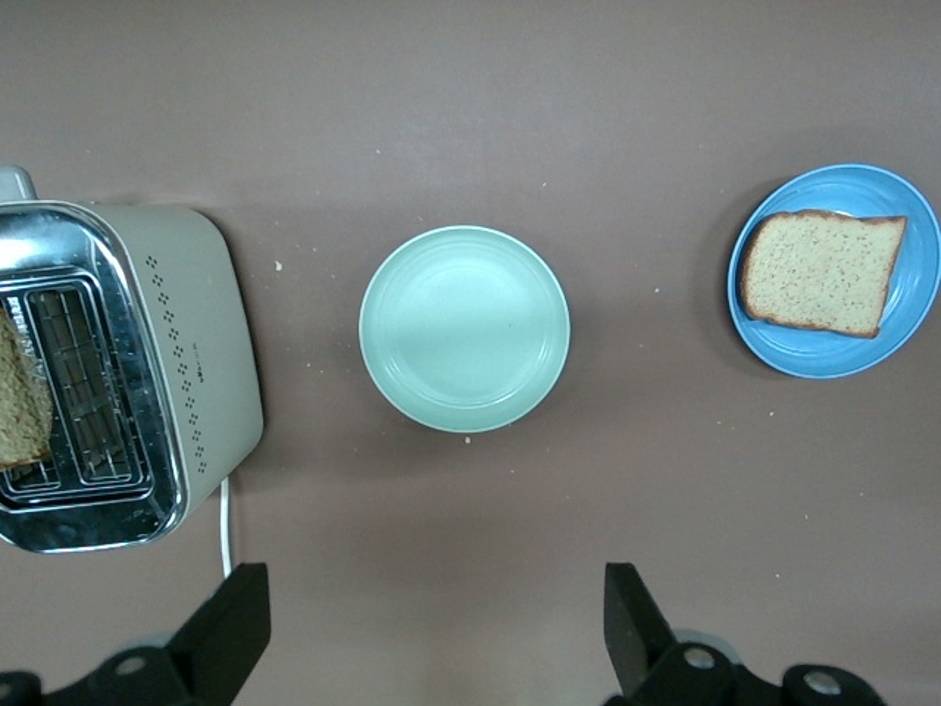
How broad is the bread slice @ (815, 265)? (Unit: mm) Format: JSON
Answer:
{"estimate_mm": 135}
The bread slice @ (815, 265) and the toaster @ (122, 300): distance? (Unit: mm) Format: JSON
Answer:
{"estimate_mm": 571}
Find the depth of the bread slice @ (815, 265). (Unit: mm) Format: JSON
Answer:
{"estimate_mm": 524}
